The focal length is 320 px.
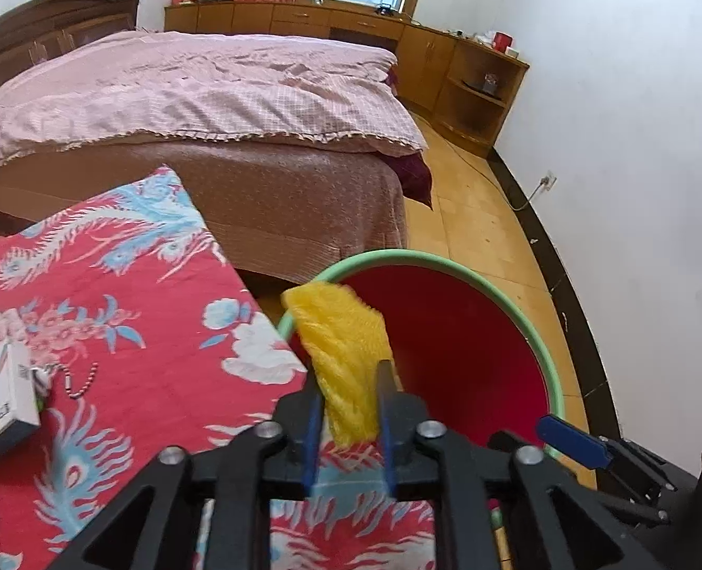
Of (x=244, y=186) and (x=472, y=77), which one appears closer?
(x=244, y=186)

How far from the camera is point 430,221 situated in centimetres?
131.8

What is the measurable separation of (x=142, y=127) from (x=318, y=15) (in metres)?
2.42

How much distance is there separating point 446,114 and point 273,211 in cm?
213.8

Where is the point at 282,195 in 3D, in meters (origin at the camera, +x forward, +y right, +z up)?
(0.600, -0.134, 0.174)

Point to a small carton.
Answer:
[1, 401]

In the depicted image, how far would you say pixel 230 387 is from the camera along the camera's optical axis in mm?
162

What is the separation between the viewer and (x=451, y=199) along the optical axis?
151.3 centimetres

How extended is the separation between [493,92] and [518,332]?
2306 mm

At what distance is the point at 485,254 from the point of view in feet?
4.12

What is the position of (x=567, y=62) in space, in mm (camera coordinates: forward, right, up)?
(1104, 1140, 1189)

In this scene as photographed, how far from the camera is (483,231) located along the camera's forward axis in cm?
137.6

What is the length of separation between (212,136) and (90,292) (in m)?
0.49

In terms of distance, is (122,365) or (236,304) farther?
(236,304)

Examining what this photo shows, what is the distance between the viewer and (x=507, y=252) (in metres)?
1.31

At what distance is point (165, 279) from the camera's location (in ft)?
0.66

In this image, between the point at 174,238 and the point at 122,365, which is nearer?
the point at 122,365

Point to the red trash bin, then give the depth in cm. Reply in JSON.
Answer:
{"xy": [464, 341], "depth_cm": 32.5}

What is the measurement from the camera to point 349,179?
59.4 cm
